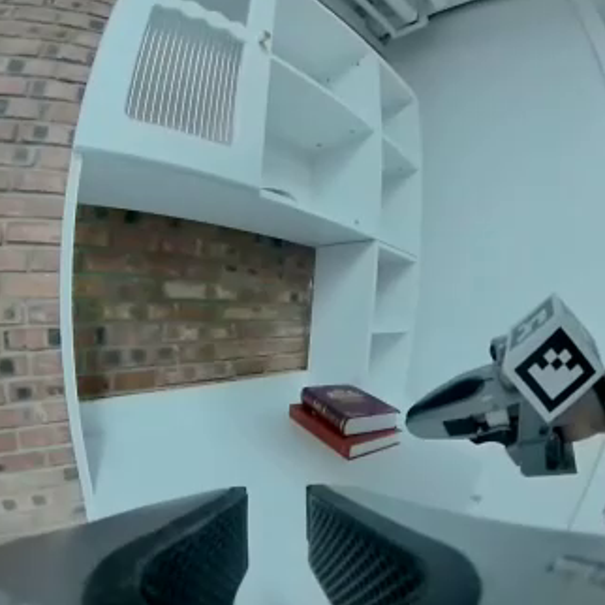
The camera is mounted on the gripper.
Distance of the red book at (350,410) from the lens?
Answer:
about 24.2 inches
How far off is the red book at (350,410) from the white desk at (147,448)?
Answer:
about 17.7 inches
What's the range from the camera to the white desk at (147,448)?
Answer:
about 21.6 inches
